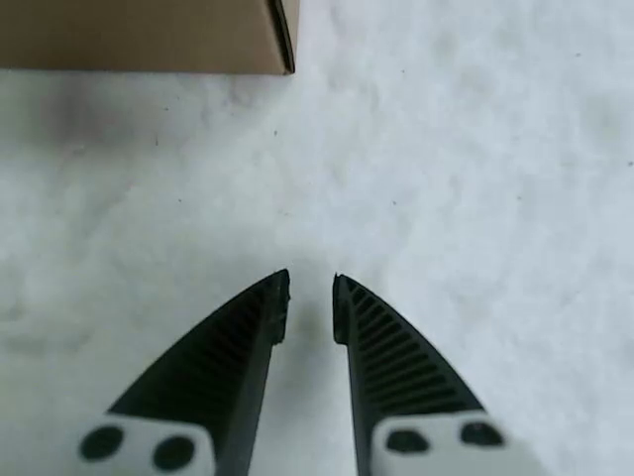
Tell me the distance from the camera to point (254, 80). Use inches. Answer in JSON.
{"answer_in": 6.9}
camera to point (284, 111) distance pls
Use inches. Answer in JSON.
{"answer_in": 6.8}
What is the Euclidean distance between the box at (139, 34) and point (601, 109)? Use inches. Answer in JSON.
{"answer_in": 6.5}
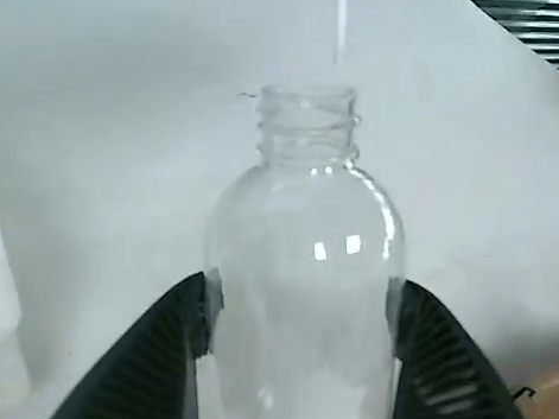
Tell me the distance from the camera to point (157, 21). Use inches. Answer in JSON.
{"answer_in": 16.8}
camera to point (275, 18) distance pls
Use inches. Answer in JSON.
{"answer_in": 18.5}
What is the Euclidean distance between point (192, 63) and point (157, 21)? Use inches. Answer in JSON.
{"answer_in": 2.4}
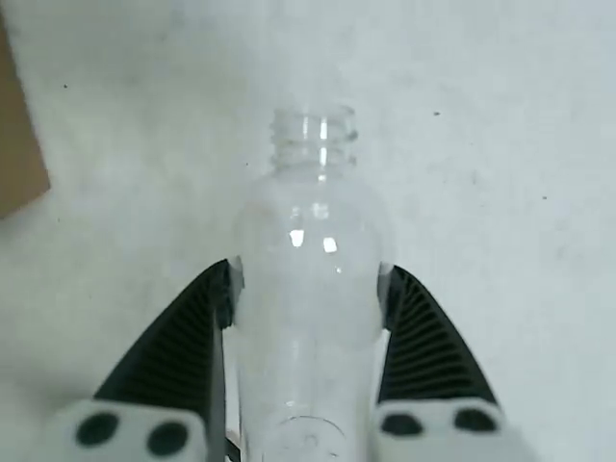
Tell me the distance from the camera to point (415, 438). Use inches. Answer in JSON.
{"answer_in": 2.8}
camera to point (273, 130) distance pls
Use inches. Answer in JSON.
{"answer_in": 7.4}
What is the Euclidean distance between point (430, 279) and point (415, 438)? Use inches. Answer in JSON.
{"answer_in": 5.9}
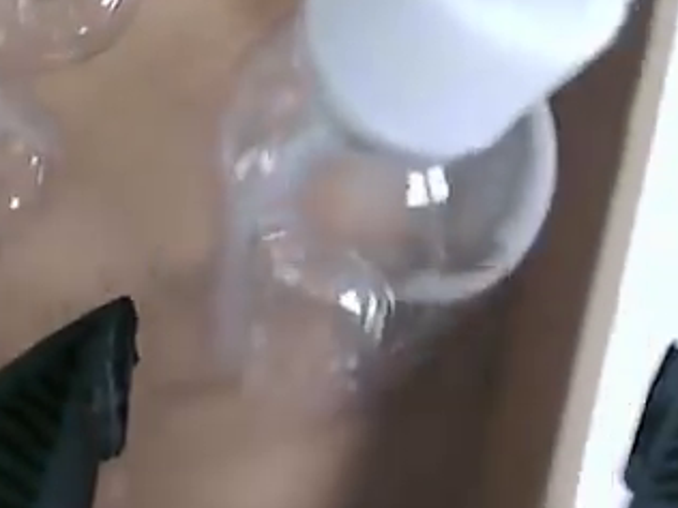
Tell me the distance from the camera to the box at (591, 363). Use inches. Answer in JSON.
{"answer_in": 5.6}
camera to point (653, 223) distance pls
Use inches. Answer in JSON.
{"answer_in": 8.6}
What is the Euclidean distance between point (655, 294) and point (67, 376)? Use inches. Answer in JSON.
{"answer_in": 5.4}
